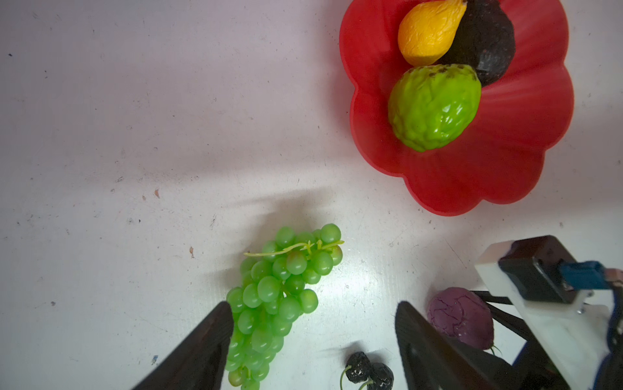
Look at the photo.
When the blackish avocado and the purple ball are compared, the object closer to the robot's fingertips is the purple ball.
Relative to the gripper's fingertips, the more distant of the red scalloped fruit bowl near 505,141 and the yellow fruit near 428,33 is the red scalloped fruit bowl.
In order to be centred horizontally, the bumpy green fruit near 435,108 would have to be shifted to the left.
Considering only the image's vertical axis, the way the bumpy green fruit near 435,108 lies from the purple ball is up.
